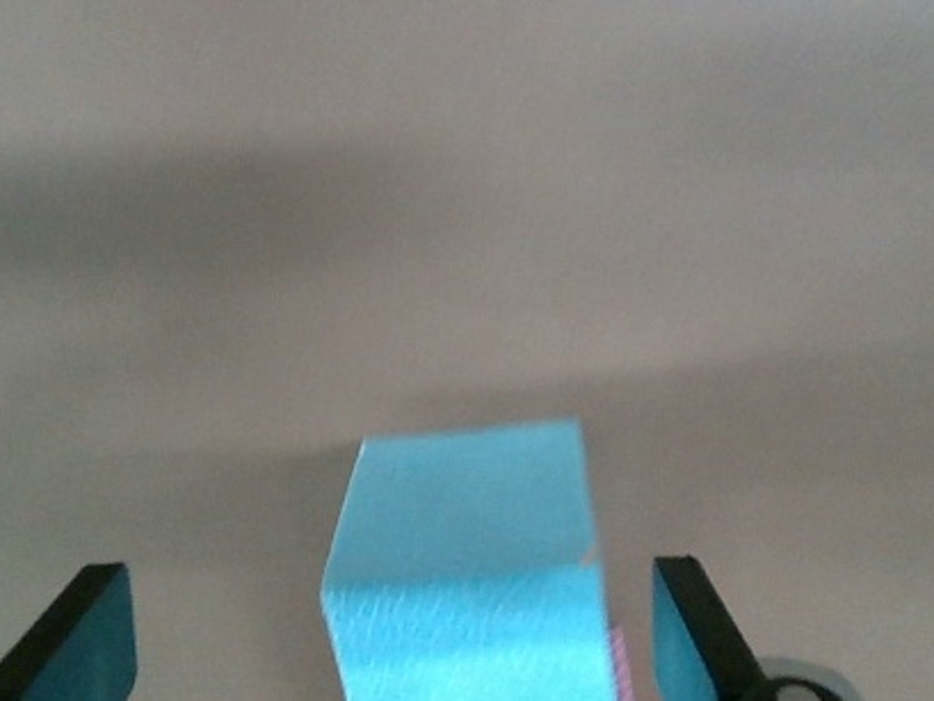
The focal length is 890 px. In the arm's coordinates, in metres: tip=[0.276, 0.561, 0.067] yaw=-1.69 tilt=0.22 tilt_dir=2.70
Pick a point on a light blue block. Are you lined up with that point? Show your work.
Light blue block: pixel (471, 601)
Spot straight below the gripper: (398, 564)
Error right in the image ≈ 0.014 m
Error up in the image ≈ -0.006 m
Image right, in the arm's axes = (cos(yaw), sin(yaw)) = (cos(-1.69), sin(-1.69)) = (-0.119, -0.993)
Image up, in the arm's axes = (-sin(yaw), cos(yaw)) = (0.993, -0.119)
Move = error right * image right + error up * image up = 0.014 * (-0.119, -0.993) + (-0.006) * (0.993, -0.119) = (-0.008, -0.013) m
New position = tip + move = (0.276, 0.561) + (-0.008, -0.013) = (0.268, 0.548) m
Distance to move = sqrt((-0.008)^2 + (-0.013)^2) = 0.015 m
Lined up (within 0.02 m)? 0.015 < 0.02, so yes
